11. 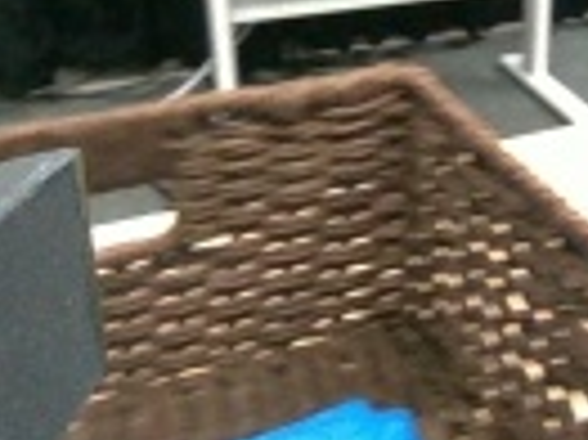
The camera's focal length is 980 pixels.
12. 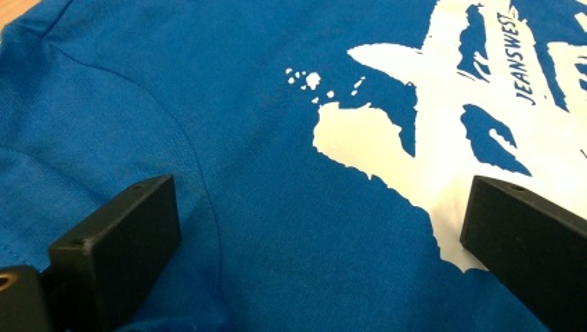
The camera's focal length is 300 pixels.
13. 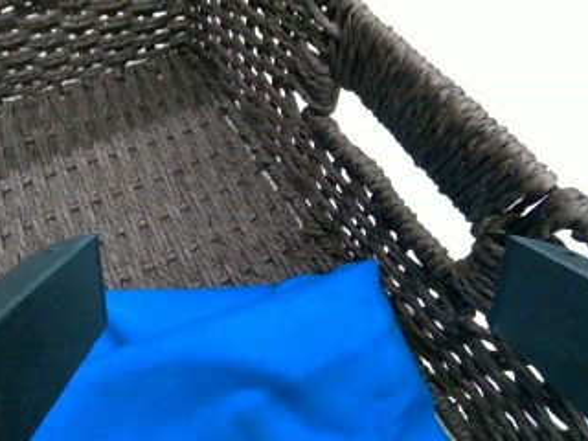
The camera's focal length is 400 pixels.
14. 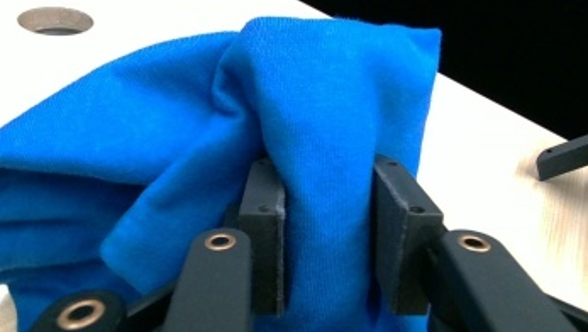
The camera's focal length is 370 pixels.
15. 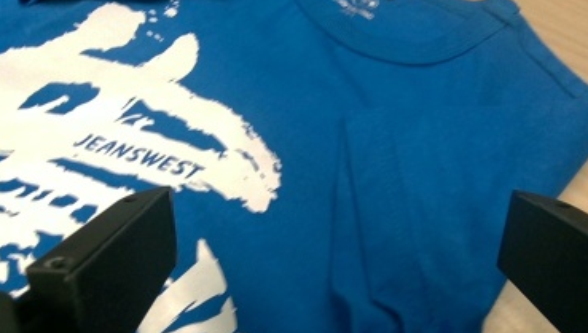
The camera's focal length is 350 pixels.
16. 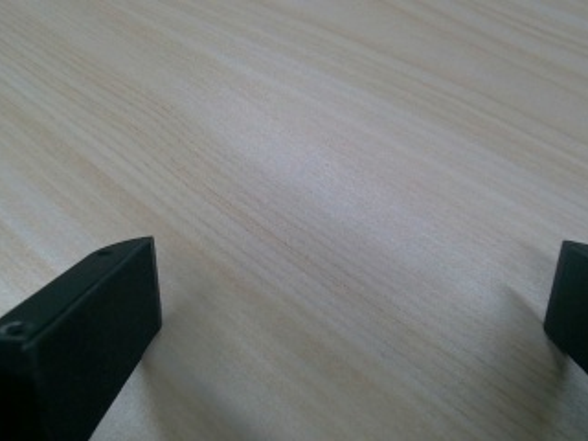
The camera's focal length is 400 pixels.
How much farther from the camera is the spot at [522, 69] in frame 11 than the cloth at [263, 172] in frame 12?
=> 2.21 m.
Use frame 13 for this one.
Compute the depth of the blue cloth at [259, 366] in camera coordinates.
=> 0.15 m.
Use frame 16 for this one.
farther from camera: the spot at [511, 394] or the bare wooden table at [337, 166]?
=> The bare wooden table at [337, 166].
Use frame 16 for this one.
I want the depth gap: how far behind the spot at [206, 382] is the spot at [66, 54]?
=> 0.05 m.
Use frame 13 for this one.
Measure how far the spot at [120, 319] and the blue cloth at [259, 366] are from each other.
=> 0.06 m.
